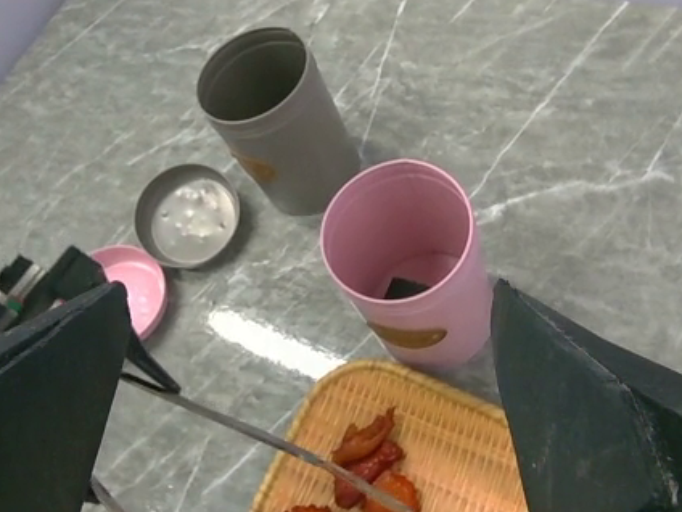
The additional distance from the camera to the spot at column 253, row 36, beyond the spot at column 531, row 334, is 42.7 centimetres.
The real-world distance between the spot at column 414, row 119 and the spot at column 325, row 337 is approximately 24.3 centimetres.
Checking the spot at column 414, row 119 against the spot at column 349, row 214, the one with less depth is the spot at column 349, row 214.
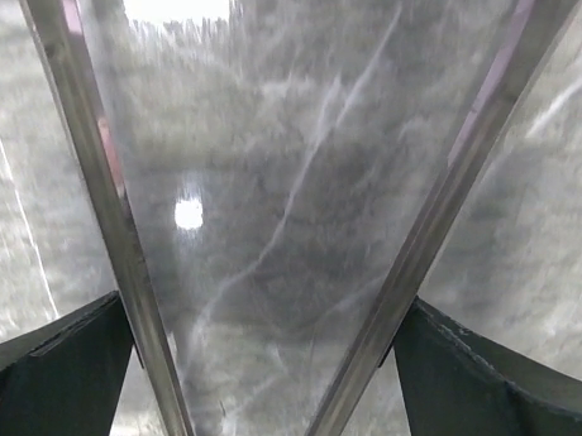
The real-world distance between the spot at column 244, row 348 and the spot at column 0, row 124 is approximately 9.6 centimetres.
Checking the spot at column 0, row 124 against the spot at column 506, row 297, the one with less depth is the spot at column 0, row 124.
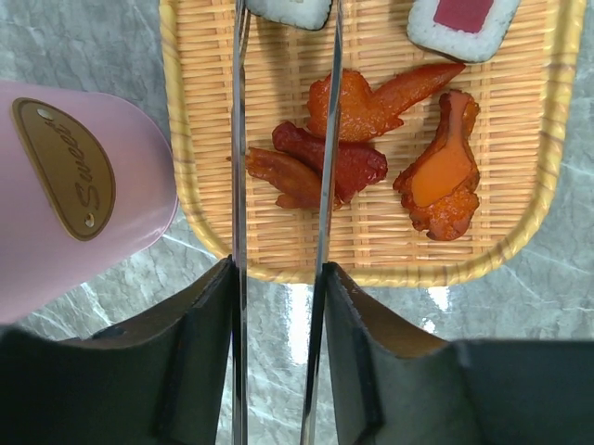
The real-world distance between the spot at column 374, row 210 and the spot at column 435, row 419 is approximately 17.2 centimetres.
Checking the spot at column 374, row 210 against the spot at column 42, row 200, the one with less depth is the spot at column 42, row 200.
